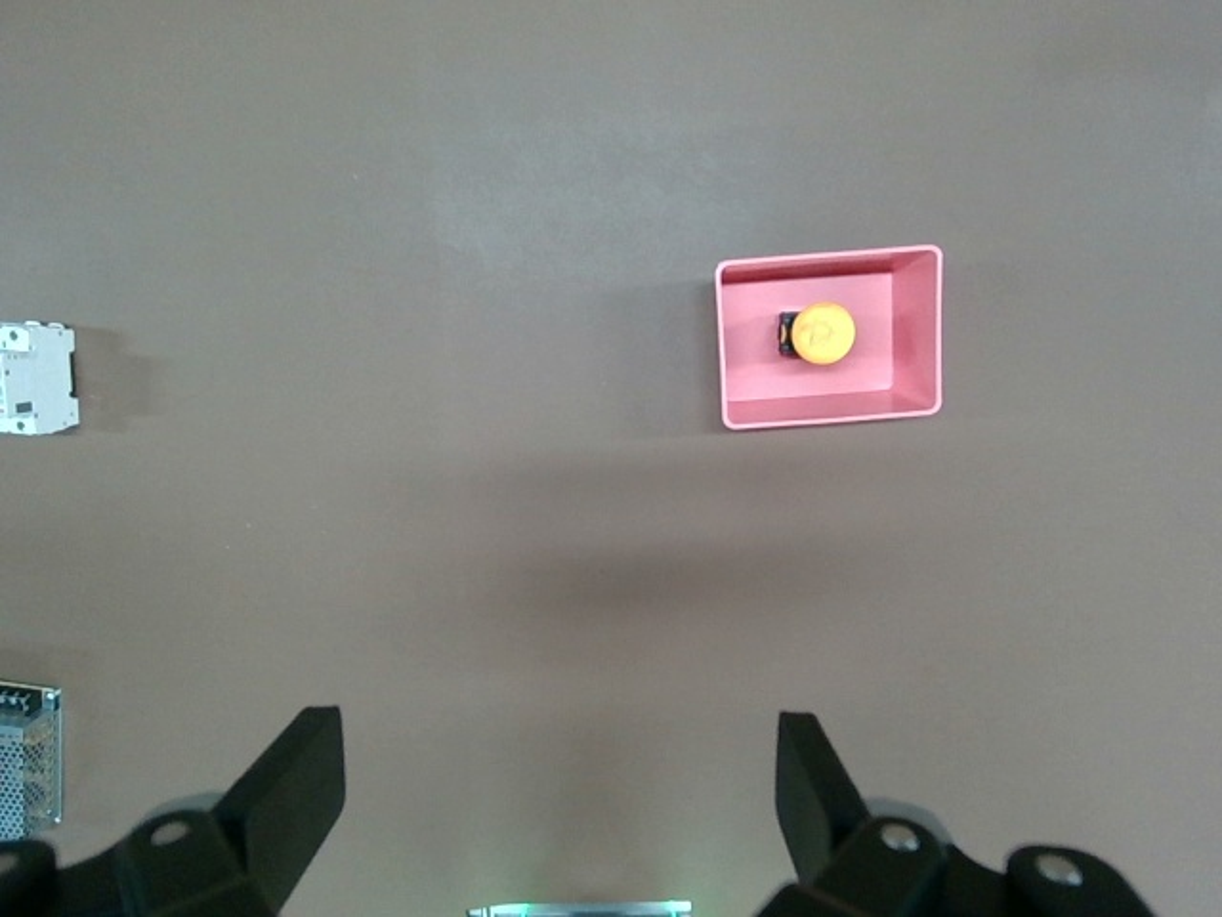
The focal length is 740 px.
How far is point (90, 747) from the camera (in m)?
0.628
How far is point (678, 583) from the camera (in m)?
0.585
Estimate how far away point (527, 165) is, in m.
0.526
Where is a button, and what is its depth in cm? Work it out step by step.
Location: (825, 333)
Opposite edges: (799, 356), (846, 309)
Size in the image = √((846 - 799)² + (356 - 309)²) = 66 px
True size ≈ 4.2 cm
Depth = focal length × true size / size in the image = 740 × 4.2 / 66 = 47.1 cm
